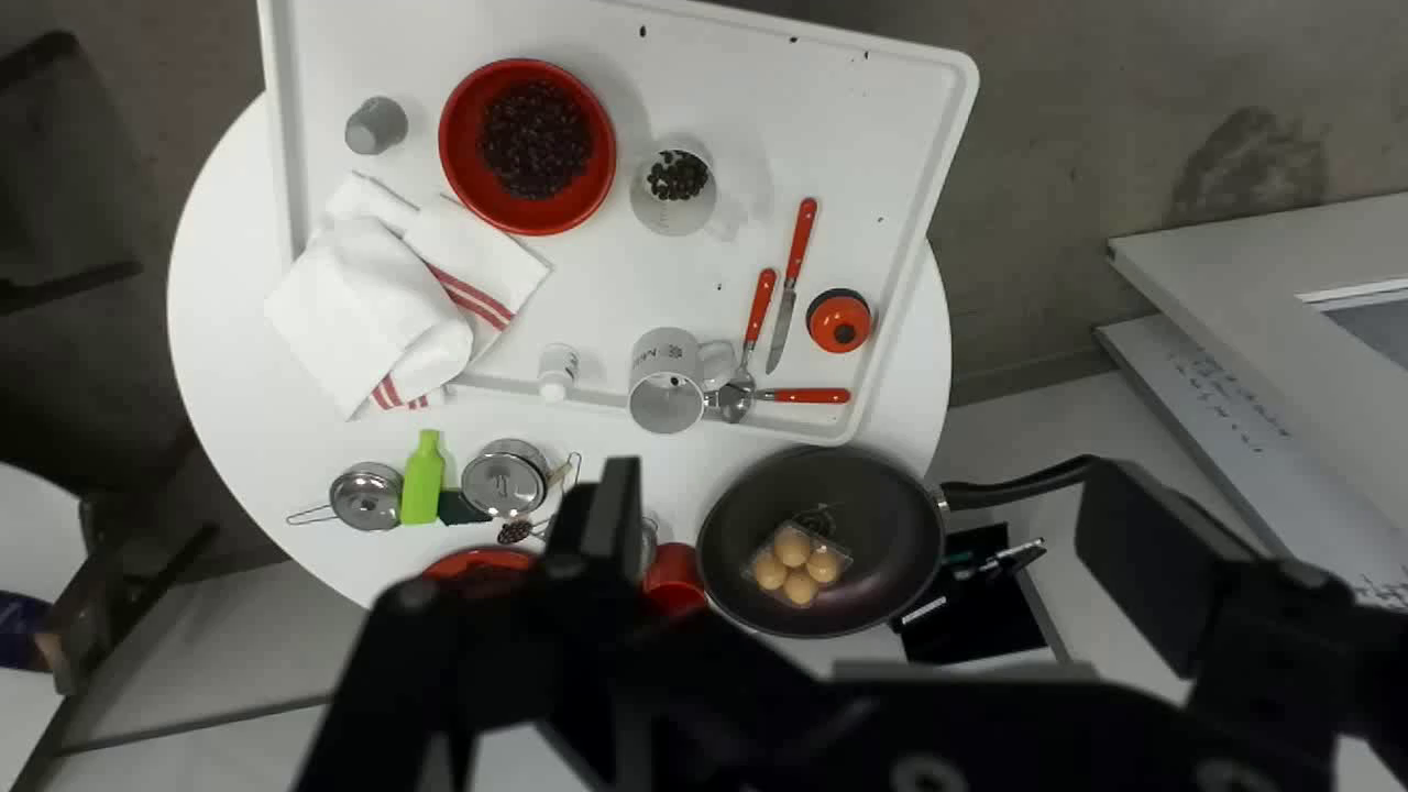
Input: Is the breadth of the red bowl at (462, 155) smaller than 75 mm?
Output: no
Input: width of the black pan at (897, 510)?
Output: around 311 mm
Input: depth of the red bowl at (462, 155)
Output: around 762 mm
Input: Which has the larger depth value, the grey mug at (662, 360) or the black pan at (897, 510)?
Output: the black pan
